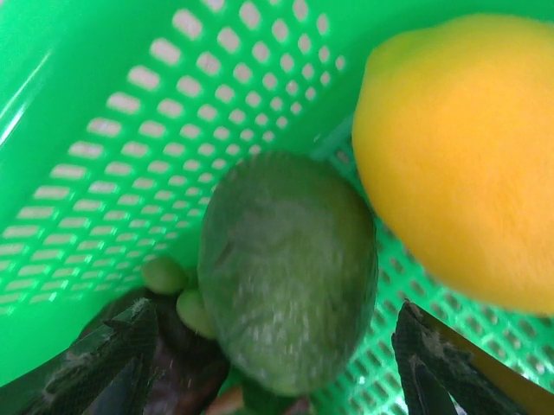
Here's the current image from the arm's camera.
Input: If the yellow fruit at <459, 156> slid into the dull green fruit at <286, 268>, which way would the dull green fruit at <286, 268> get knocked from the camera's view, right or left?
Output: Left.
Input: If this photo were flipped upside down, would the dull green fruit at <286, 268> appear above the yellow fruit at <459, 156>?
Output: Yes.
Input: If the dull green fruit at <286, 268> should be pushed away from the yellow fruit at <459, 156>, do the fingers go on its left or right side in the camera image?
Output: Right.
